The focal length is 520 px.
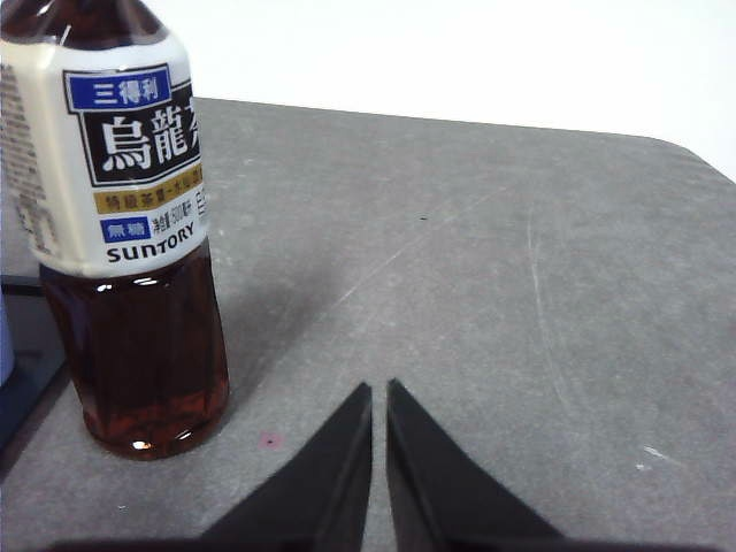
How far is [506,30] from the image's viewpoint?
62.8 cm

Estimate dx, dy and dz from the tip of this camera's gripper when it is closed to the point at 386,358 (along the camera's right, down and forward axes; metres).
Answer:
(0.005, 0.019, 0.178)

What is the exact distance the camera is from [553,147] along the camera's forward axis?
0.646m

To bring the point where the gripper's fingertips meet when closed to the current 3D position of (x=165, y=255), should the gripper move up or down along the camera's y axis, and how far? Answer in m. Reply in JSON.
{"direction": "up", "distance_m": 0.036}

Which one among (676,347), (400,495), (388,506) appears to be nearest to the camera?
(400,495)

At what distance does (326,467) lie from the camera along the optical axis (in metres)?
0.083

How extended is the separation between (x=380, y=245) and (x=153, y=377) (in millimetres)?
225

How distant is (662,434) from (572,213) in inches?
10.20

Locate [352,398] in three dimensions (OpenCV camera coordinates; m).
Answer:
(-0.005, 0.027, 0.112)

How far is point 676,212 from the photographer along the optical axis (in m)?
0.512

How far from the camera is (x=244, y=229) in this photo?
1.331ft

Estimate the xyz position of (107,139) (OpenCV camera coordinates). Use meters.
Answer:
(-0.080, -0.040, 0.155)

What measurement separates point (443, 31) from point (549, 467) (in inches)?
21.43

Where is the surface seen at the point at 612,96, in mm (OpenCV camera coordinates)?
(299, -227, 662)

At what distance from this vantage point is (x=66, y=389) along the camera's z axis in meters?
0.260

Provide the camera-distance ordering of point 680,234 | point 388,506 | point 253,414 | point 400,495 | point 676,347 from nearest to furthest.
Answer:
1. point 400,495
2. point 388,506
3. point 253,414
4. point 676,347
5. point 680,234

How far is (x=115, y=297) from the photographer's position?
0.606ft

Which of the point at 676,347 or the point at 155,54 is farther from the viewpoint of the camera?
the point at 676,347

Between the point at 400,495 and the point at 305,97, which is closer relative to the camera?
the point at 400,495

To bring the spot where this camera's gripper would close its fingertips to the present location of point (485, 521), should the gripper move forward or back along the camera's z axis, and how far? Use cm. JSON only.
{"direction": "back", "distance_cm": 5.4}

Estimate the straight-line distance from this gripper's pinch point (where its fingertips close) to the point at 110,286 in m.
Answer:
0.113

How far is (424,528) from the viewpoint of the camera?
77 mm

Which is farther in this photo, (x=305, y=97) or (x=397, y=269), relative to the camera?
(x=305, y=97)

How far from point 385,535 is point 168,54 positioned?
19.5 centimetres

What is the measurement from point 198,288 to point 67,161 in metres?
0.068

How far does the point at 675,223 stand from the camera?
1.601 ft

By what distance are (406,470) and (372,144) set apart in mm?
535
